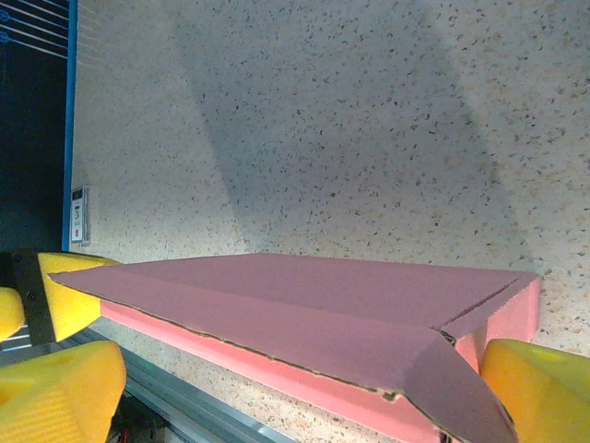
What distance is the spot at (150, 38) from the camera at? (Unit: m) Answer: Around 0.448m.
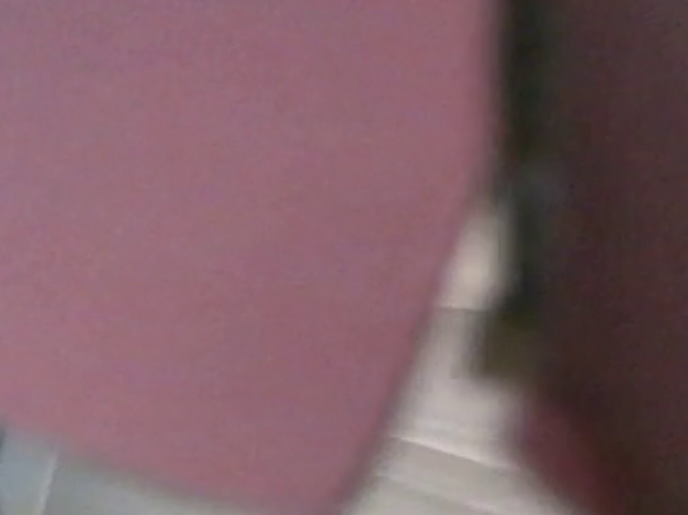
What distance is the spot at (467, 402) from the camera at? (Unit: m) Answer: Around 0.174m.
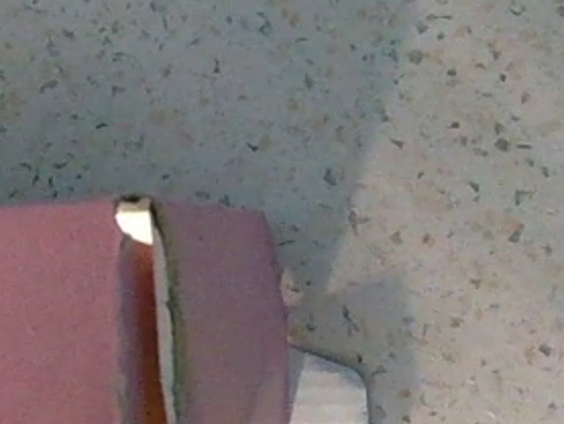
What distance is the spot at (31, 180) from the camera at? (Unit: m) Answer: Around 0.197m.
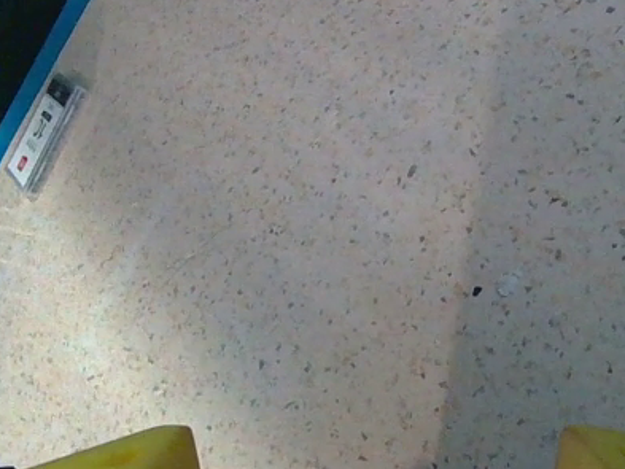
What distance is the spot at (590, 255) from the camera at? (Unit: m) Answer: Around 0.189m.
